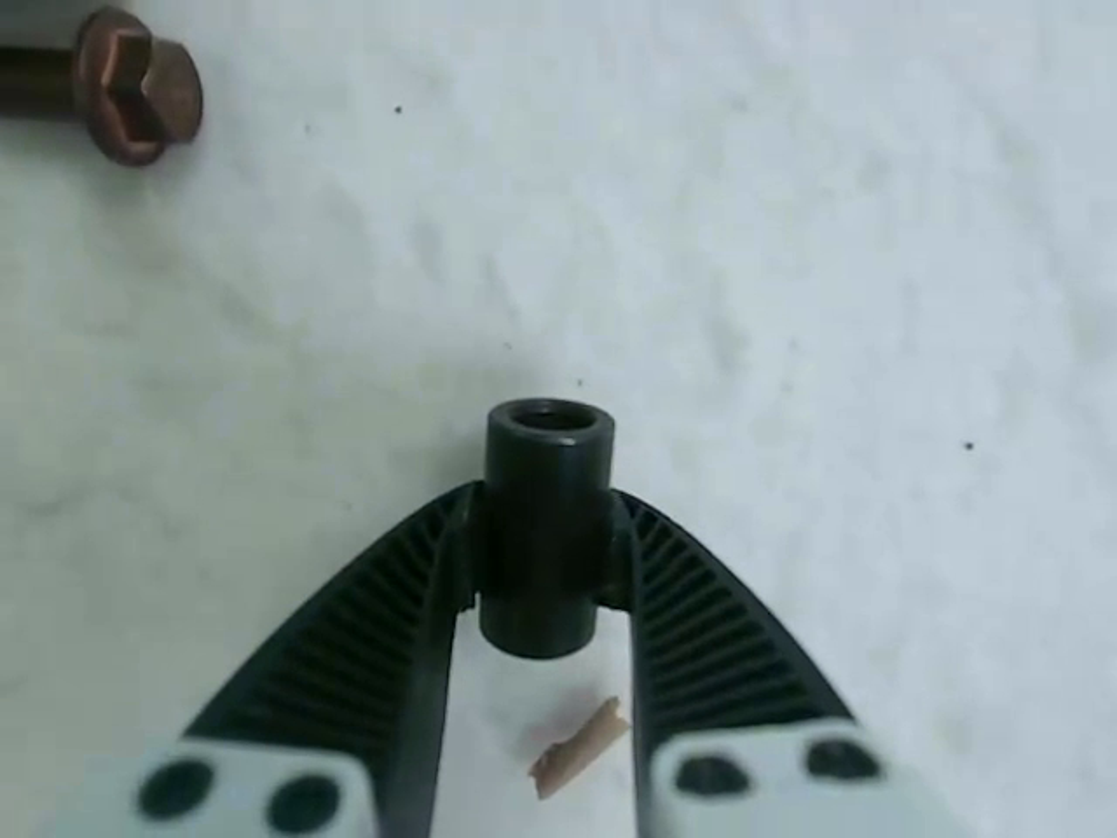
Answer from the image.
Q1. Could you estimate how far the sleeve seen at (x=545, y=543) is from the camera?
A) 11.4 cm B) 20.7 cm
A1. A) 11.4 cm

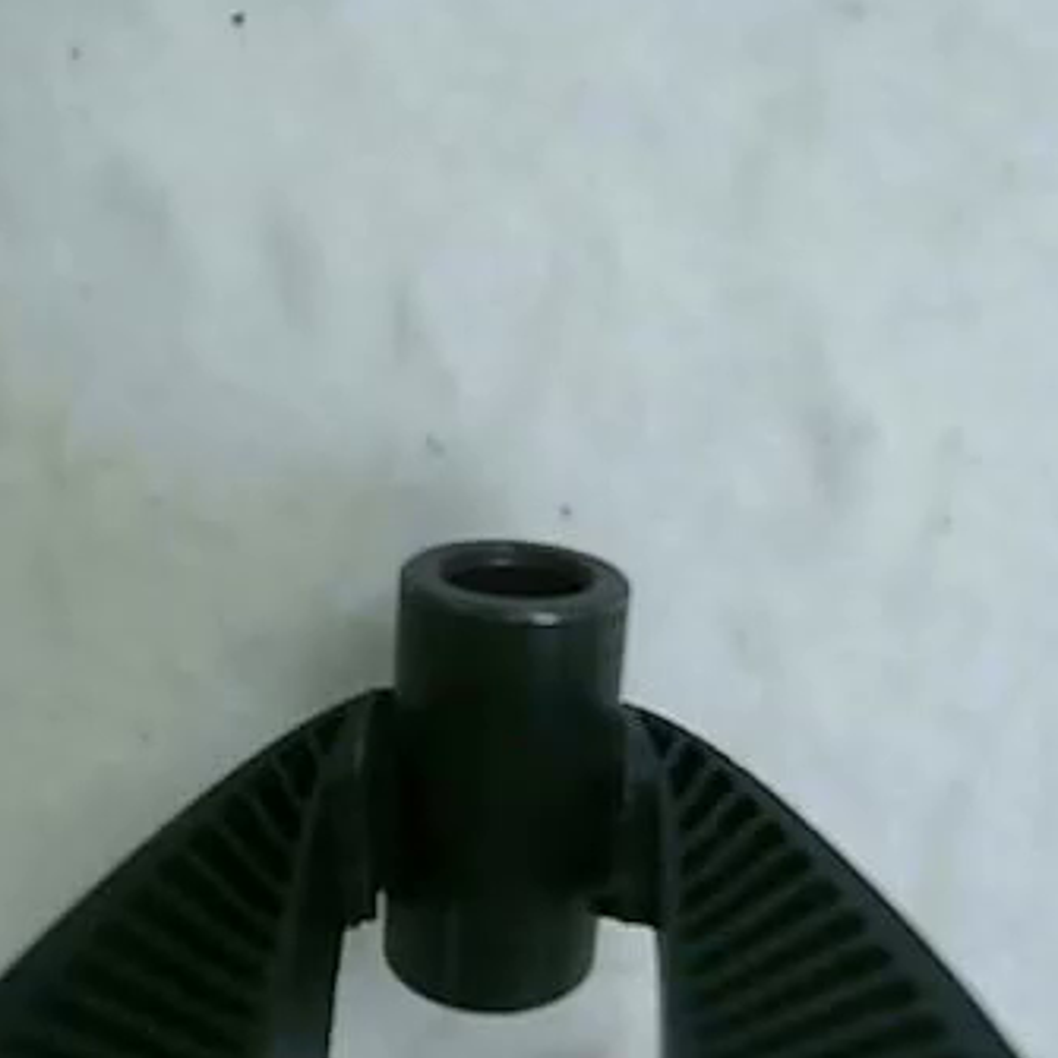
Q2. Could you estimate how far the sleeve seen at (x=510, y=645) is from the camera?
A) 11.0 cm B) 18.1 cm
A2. A) 11.0 cm

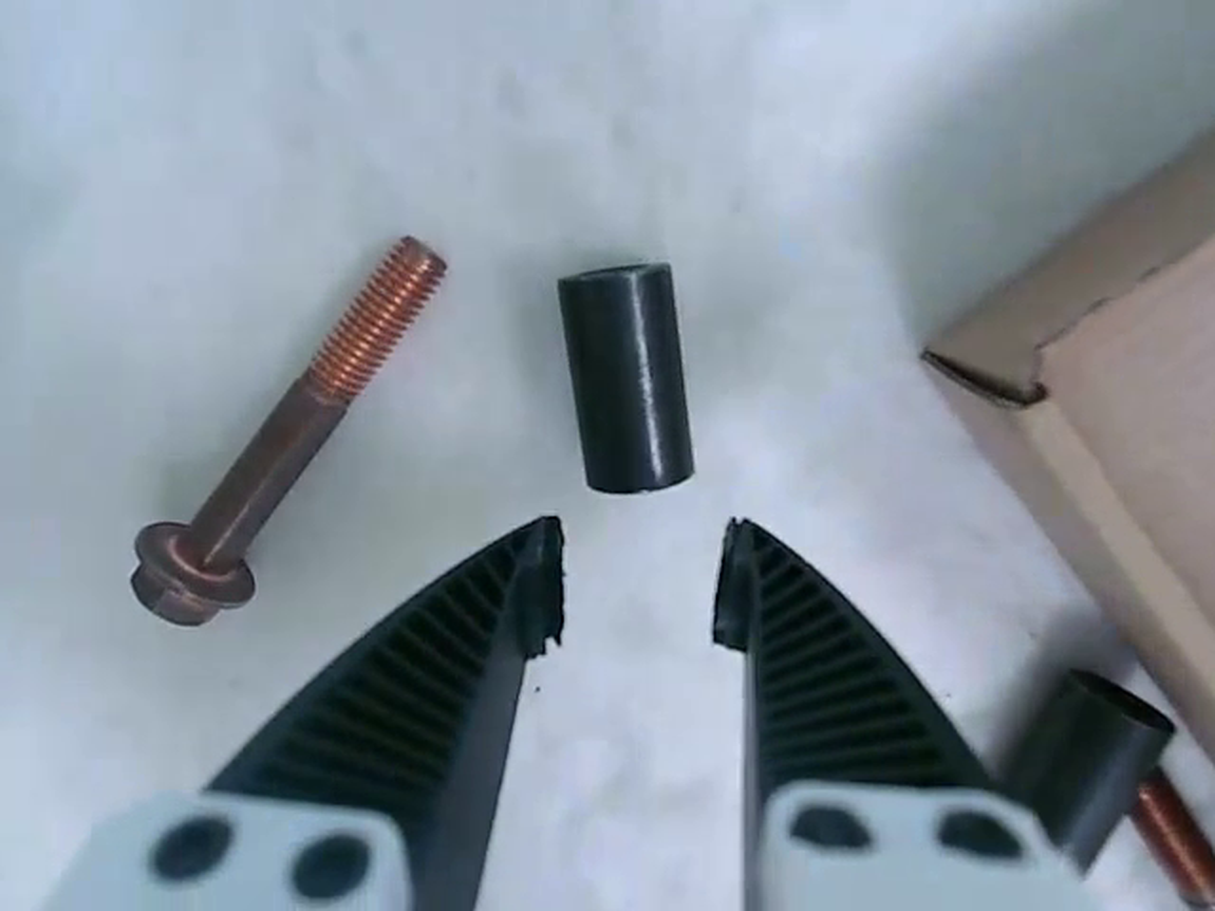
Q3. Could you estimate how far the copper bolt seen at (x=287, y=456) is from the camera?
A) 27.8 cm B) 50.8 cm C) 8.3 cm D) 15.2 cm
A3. D) 15.2 cm

